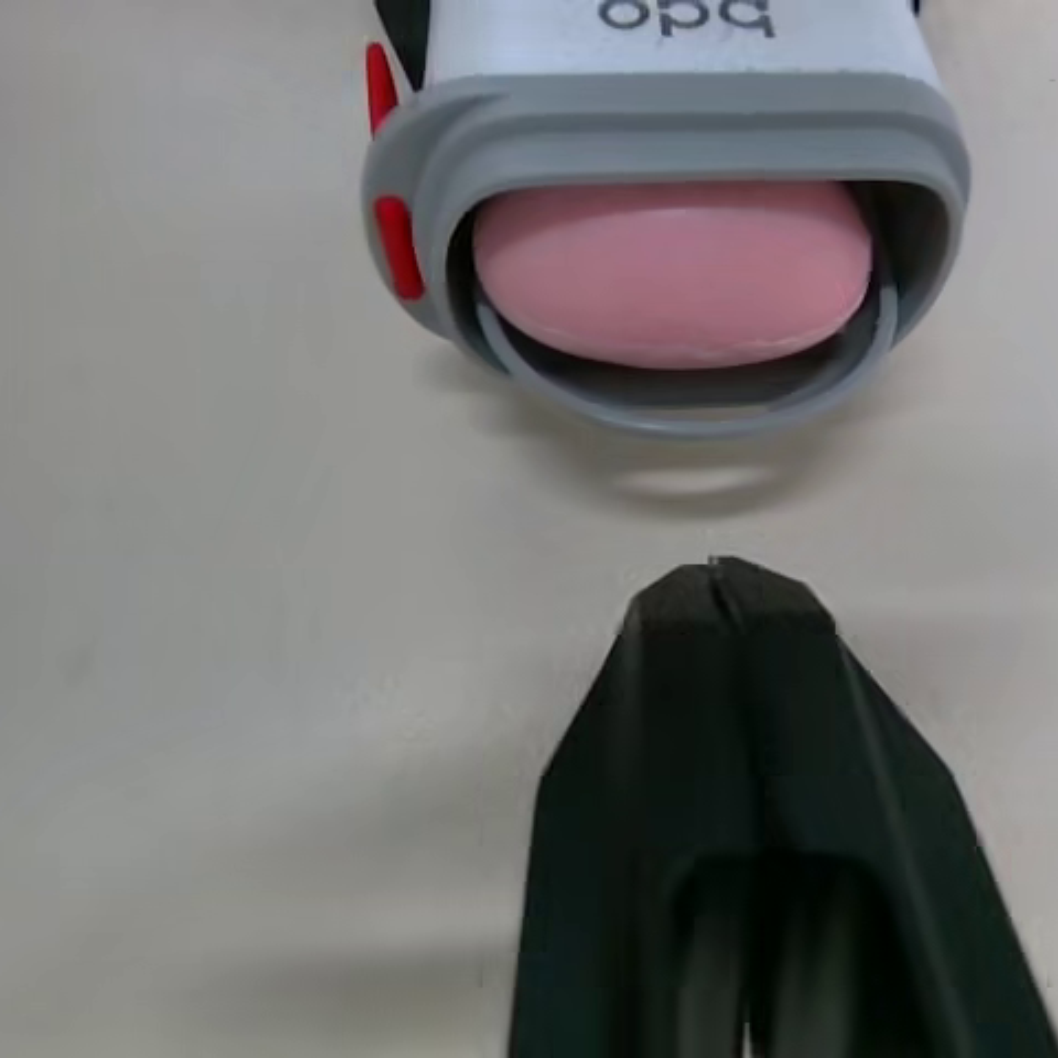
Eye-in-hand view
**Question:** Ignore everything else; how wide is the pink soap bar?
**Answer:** I'd estimate 0.019 meters.

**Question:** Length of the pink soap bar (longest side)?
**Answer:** It measures roughly 0.042 meters.

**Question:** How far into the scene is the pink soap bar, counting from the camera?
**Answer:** About 0.087 meters from the camera.

